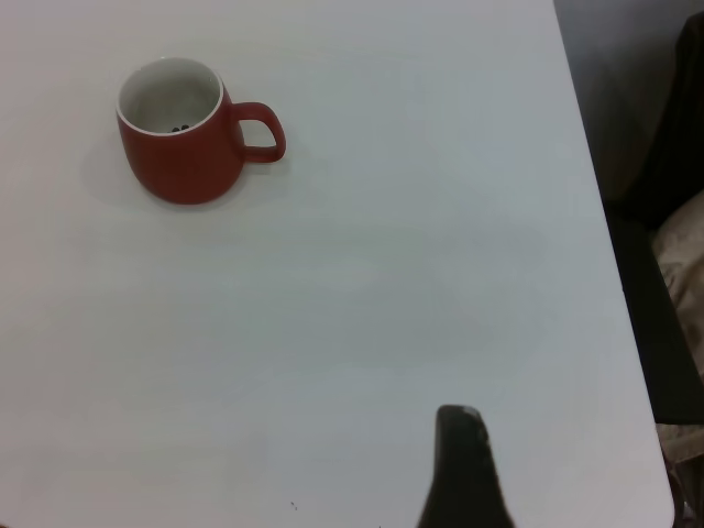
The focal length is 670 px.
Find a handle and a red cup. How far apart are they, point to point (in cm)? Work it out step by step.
Handle: pixel (243, 110), depth ~ 53.5 cm
Red cup: pixel (187, 151), depth ~ 50.0 cm
Offset in the image plane ~ 5.3 cm
Depth offset = 53.5 - 50.0 = 3.5 cm
Total distance = sqrt(offset in the image plane**2 + depth offset**2) = sqrt(5.3**2 + 3.5**2) = 6.4 cm
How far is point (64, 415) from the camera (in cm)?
47.2
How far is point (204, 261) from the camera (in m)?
0.530
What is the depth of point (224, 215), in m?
0.551
